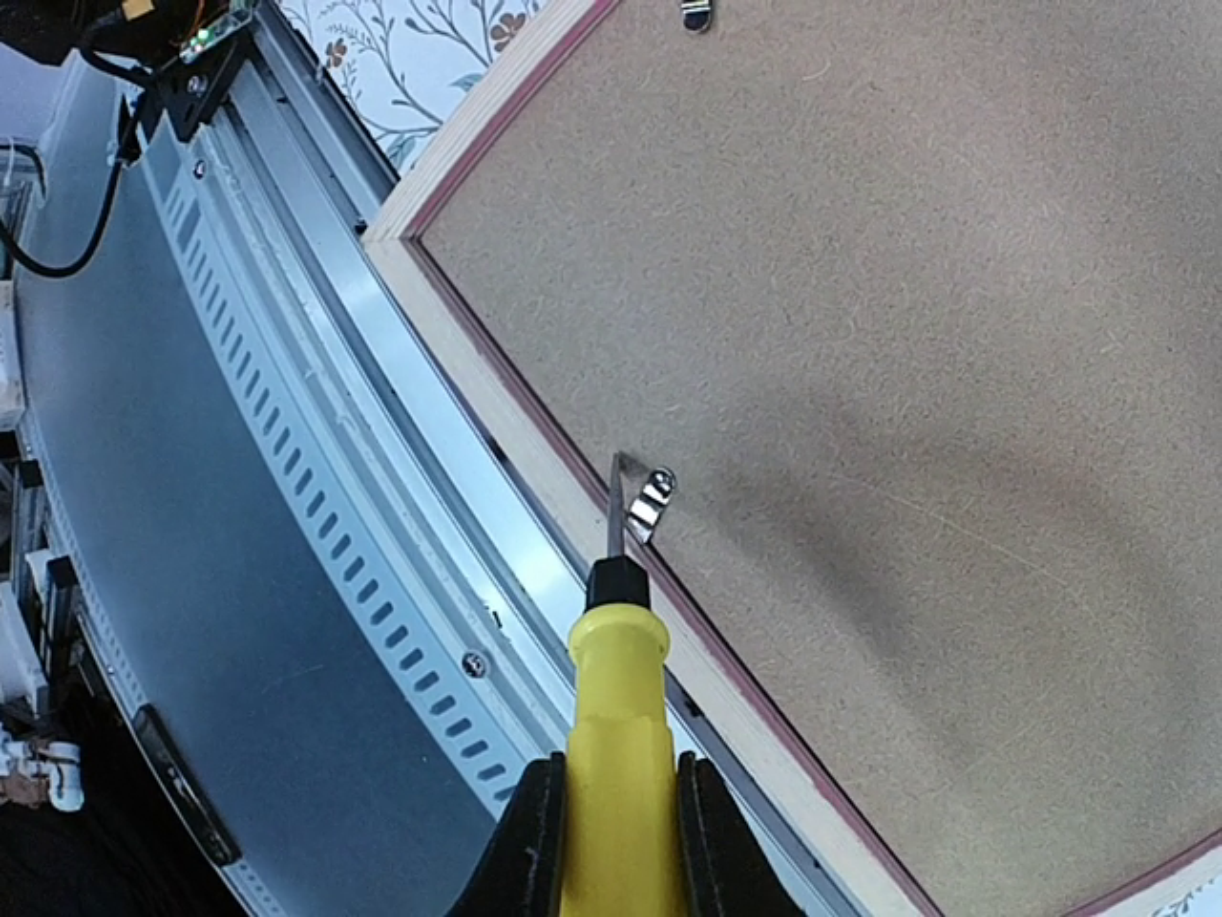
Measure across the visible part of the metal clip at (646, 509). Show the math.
True size ≈ 2.1 cm
Opposite edges: (634, 536), (667, 469)
Size in the image = √((667 - 634)² + (536 - 469)²) = 75 px
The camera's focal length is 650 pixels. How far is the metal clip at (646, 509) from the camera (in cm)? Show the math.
Distance from the camera = focal length × true size / size in the image = 650 × 2.1 / 75 = 18.2 cm
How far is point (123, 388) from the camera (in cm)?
33.5
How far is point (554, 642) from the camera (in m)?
0.213
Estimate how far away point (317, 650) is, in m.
0.271
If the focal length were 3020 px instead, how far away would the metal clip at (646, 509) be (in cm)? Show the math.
Distance from the camera = focal length × true size / size in the image = 3020 × 2.1 / 75 = 84.6 cm
